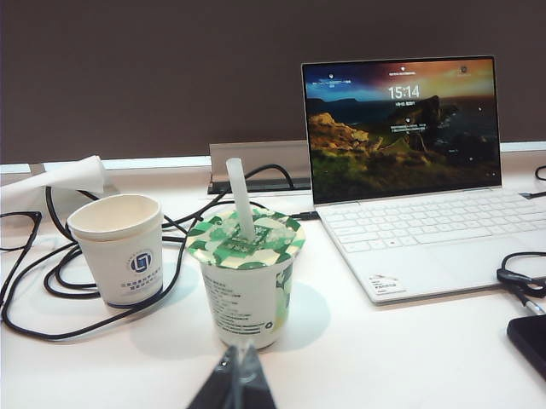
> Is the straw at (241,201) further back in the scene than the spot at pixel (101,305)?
No
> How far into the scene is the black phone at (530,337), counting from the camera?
Approximately 30.8 centimeters
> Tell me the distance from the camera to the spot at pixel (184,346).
Approximately 32.4 centimeters
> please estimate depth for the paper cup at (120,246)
Approximately 31.9 centimeters
